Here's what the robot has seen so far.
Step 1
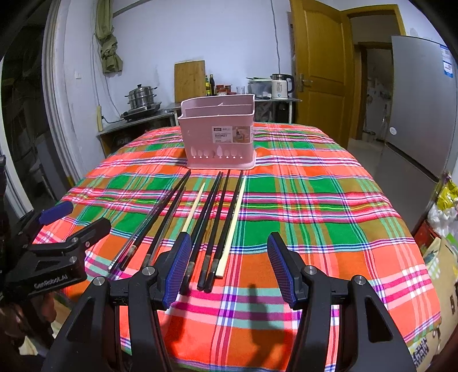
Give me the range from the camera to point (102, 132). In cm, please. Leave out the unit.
119.3
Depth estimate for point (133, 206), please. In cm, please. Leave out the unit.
27.3
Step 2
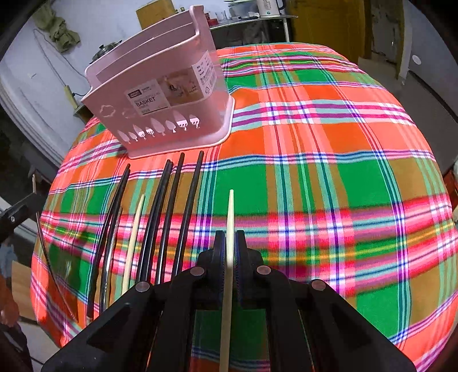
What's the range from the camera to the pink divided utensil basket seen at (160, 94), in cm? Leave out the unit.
12.9
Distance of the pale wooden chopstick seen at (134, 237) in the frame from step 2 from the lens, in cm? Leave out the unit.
14.7
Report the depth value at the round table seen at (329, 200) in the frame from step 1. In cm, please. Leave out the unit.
24.3
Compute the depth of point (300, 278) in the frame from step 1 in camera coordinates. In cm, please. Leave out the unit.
6.9
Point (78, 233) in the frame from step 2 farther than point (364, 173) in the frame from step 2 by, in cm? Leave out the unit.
6.0
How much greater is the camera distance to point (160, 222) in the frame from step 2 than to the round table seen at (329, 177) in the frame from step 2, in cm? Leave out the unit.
2.5
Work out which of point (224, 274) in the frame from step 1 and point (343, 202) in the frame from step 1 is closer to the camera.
point (224, 274) in the frame from step 1
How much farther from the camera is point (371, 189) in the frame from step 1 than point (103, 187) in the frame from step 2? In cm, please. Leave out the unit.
4.4
